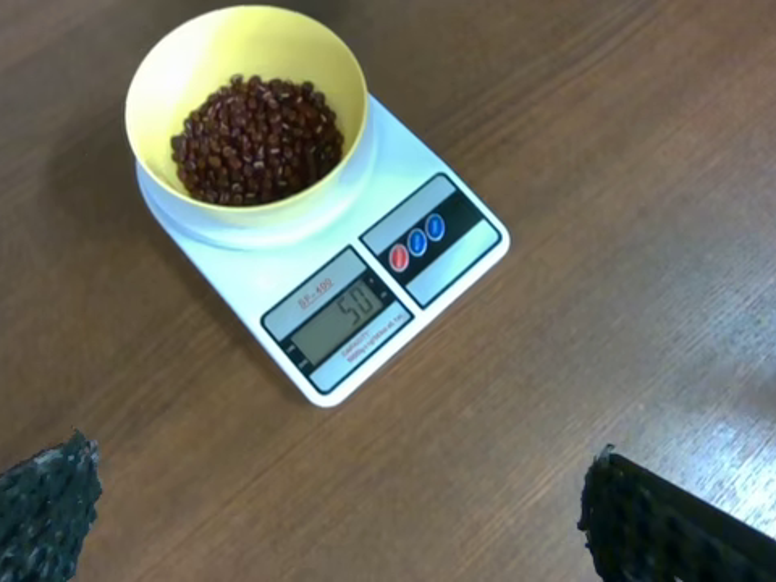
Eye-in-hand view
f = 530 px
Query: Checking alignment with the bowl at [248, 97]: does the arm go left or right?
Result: Left.
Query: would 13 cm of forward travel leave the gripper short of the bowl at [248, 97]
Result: Yes.
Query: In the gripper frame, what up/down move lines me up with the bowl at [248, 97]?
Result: 4.0 cm up.
